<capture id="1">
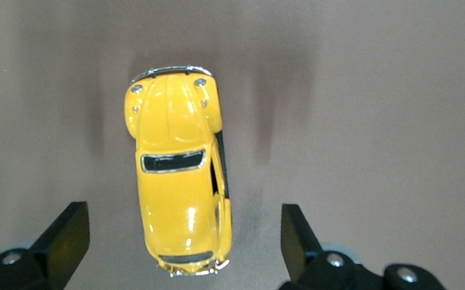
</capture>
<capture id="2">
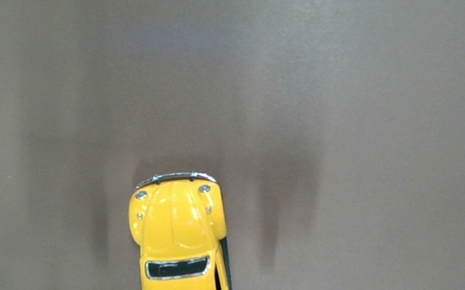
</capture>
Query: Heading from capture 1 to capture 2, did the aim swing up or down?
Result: up
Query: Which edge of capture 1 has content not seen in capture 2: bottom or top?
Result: bottom
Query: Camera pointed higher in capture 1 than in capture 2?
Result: no
